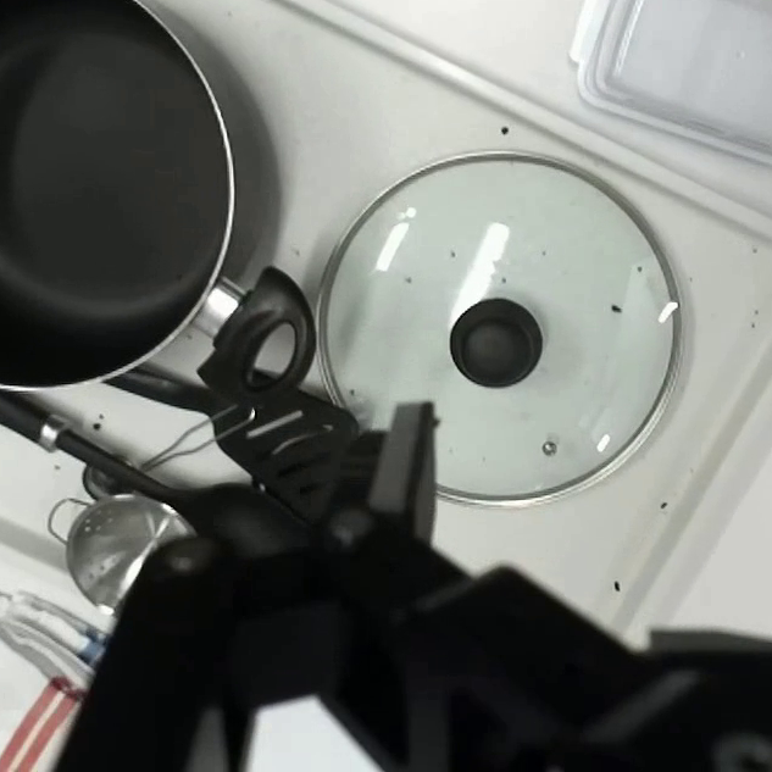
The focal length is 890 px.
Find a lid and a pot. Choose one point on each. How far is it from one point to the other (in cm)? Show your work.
Lid: at (507, 240), depth ≈ 60.1 cm
Pot: at (31, 162), depth ≈ 61.3 cm
Offset in the image plane ≈ 33.1 cm
Depth offset = 61.3 − 60.1 = 1.2 cm
Distance = √(offset in the image plane² + depth offset²) = √(33.1² + 1.2²) = 33.1 cm
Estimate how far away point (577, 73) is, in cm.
56.7
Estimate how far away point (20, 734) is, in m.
0.703
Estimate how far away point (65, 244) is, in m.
0.620
